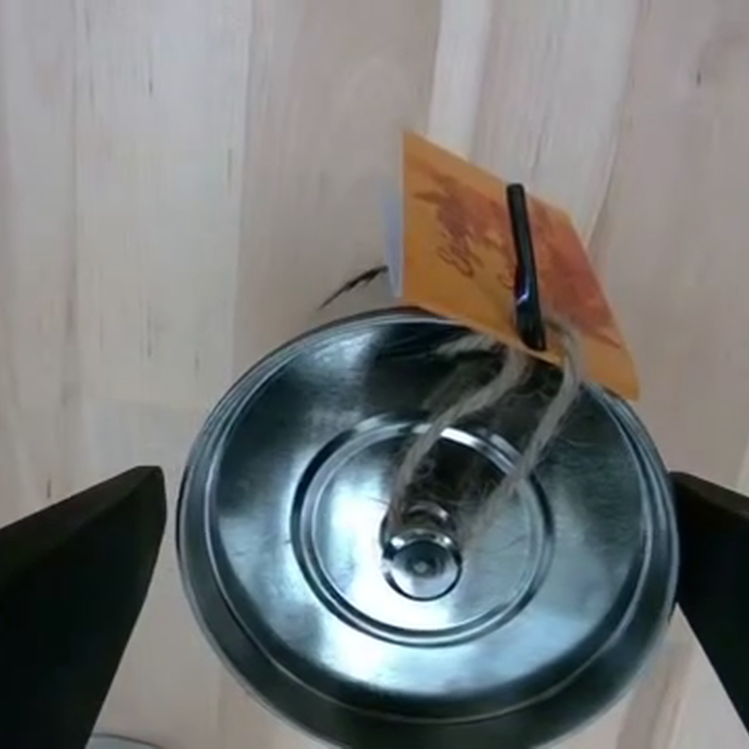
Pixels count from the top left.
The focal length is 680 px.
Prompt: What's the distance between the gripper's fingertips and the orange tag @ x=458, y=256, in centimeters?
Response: 4.0

